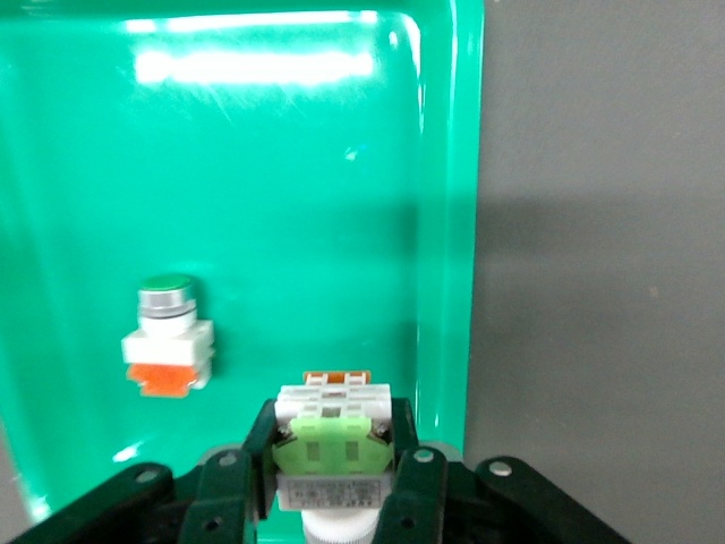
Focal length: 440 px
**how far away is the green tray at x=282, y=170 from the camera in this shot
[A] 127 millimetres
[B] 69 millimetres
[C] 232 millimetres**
[C] 232 millimetres

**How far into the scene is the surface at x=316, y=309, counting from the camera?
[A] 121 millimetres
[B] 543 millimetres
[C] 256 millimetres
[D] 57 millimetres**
[C] 256 millimetres

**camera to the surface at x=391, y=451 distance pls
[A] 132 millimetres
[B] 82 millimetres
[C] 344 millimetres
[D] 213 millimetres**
[A] 132 millimetres

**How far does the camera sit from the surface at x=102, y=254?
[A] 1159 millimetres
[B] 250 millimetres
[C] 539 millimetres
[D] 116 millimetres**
[B] 250 millimetres

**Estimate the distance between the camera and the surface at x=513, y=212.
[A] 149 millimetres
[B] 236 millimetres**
[B] 236 millimetres

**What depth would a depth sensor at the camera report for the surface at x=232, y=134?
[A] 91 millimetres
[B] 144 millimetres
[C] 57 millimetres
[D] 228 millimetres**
[D] 228 millimetres

